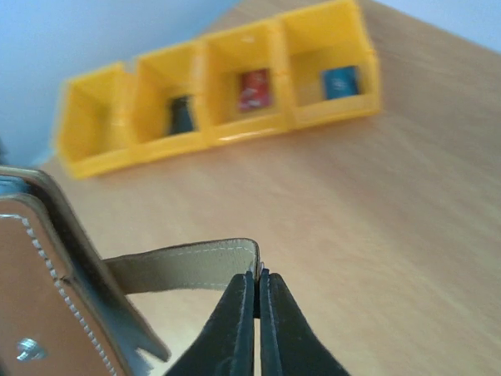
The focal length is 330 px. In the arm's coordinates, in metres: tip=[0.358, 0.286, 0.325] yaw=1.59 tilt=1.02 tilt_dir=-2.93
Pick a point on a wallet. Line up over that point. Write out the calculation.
Wallet: pixel (63, 317)
Going straight down, the gripper lands at: (256, 289)
Offset right in the picture ≈ -0.042 m
Offset up in the picture ≈ -0.009 m
Picture right, in the arm's axes = (cos(yaw), sin(yaw)) = (cos(1.59), sin(1.59)) = (-0.019, 1.000)
Picture up, in the arm's axes = (-sin(yaw), cos(yaw)) = (-1.000, -0.019)
Move = offset right × picture right + offset up × picture up = -0.042 × (-0.019, 1.000) + (-0.009) × (-1.000, -0.019) = (0.010, -0.042) m
Goal = tip + move = (0.358, 0.286) + (0.010, -0.042) = (0.368, 0.244) m
Distance to move = √(0.010² + (-0.042)²) = 0.043 m
Lined up already (within 0.02 m)? 0.043 ≥ 0.02, so no
